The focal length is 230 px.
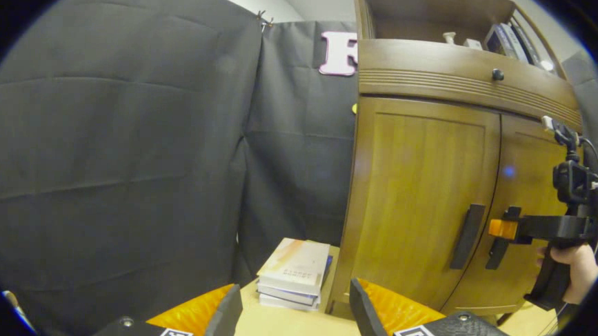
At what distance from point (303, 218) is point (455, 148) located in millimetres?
880

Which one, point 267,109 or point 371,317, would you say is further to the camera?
point 267,109

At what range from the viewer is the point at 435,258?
1.166 ft

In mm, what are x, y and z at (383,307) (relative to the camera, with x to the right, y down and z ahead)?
(50, 90, 97)

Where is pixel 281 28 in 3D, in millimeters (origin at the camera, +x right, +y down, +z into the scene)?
(-93, -930, 1049)

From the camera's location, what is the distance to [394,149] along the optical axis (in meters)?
0.38

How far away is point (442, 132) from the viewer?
13.35 inches

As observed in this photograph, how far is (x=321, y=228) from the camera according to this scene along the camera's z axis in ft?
3.55

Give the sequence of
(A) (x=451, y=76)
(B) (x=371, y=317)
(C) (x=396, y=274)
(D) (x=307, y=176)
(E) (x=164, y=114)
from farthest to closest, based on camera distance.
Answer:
(D) (x=307, y=176)
(E) (x=164, y=114)
(C) (x=396, y=274)
(A) (x=451, y=76)
(B) (x=371, y=317)

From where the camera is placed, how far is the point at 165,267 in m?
0.65

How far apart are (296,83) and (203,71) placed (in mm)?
473

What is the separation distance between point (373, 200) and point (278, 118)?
0.75 meters

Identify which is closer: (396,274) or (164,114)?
(396,274)

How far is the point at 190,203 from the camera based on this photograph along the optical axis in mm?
763

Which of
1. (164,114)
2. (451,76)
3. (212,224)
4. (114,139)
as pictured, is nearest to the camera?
(451,76)

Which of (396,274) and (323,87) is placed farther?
(323,87)

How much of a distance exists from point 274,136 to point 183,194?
0.52 meters

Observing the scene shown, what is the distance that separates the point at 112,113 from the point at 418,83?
80.1 cm

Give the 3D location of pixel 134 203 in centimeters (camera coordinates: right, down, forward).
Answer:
(-53.4, 12.2, 56.5)

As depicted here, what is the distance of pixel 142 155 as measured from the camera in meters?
0.59

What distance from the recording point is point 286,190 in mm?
1086

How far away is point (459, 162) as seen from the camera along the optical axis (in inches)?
12.95

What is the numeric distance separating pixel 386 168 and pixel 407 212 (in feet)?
0.35
